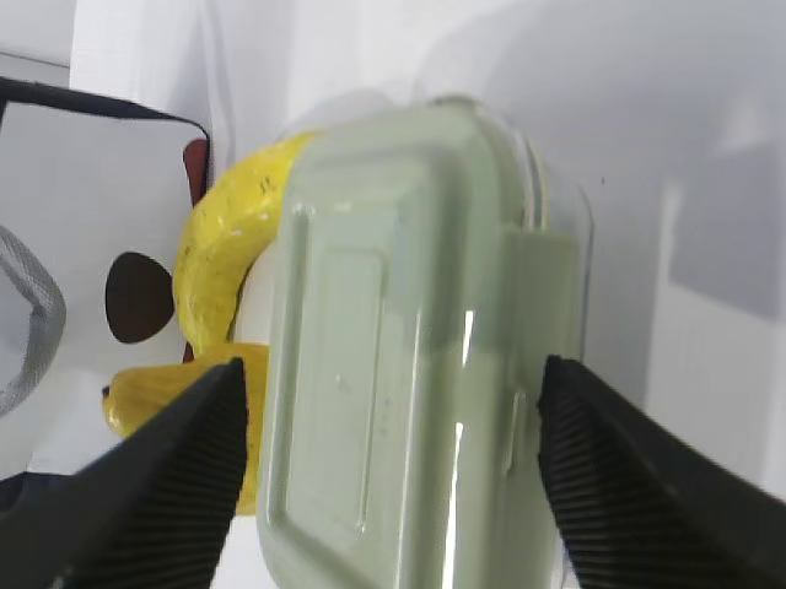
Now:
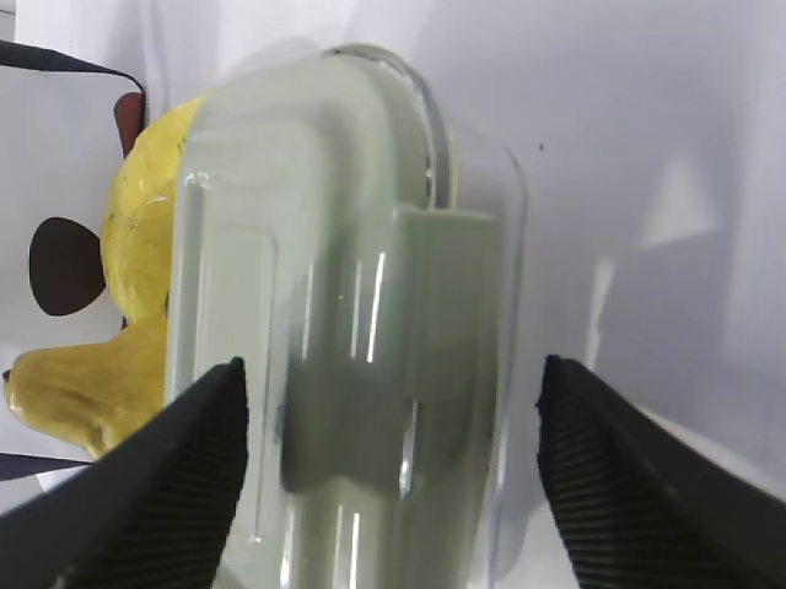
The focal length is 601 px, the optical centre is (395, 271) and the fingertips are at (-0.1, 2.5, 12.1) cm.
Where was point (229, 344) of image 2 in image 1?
[335, 357]
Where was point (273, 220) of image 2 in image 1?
[382, 242]
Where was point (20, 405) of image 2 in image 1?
[118, 418]
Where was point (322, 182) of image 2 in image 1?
[434, 207]
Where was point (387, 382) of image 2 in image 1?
[490, 376]
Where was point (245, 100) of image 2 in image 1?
[351, 141]
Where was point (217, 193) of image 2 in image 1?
[324, 222]
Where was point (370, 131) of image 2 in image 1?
[476, 166]
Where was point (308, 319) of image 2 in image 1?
[419, 326]
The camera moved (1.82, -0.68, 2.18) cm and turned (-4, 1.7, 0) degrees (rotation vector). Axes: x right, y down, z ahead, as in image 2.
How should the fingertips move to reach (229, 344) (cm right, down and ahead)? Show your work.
Match in image 1: (335, 357)
Lens distortion: small
Corrected for the turn = (335, 357) rotated by (4, -1.7, 0) degrees = (317, 315)
Parallax in x = 317 − 229 = 88 px
Pixels from centre = 317 − 395 = -78 px
Depth = (focal length × move right − pixels from centre × move ahead) / parallax = (601 × 1.82 − (-78) × 2.18) / 88 = (1093.82 − (-170.04)) / 88 = 1263.86 / 88 = 14.4 cm
Right of the camera = (x − centre x) × depth / focal length = (229 − 395) × 14.4 / 601 = -4.0 cm
Down from the camera = (y − centre y) × depth / focal length = (344 − 271) × 14.4 / 601 = 1.7 cm
Offset = (right, down, depth) − fingertips = (-4.0, 1.7, 14.4) − (-0.1, 2.5, 12.1) = (-3.9, -0.8, 2.3) cm
Between the fingers? no
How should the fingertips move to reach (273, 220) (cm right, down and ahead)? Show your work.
Match in image 1: (382, 242)
Lens distortion: small
Corrected for the turn = (382, 242) rotated by (4, -1.7, 0) degrees = (364, 200)
Parallax in x = 364 − 273 = 91 px
Pixels from centre = 364 − 395 = -31 px
Depth = (focal length × move right − pixels from centre × move ahead) / parallax = (601 × 1.82 − (-31) × 2.18) / 91 = (1093.82 − (-67.58)) / 91 = 1161.4 / 91 = 12.8 cm
Right of the camera = (x − centre x) × depth / focal length = (273 − 395) × 12.8 / 601 = -2.6 cm
Down from the camera = (y − centre y) × depth / focal length = (220 − 271) × 12.8 / 601 = -1.1 cm
Offset = (right, down, depth) − fingertips = (-2.6, -1.1, 12.8) − (-0.1, 2.5, 12.1) = (-2.5, -3.6, 0.7) cm
Between the fingers? no
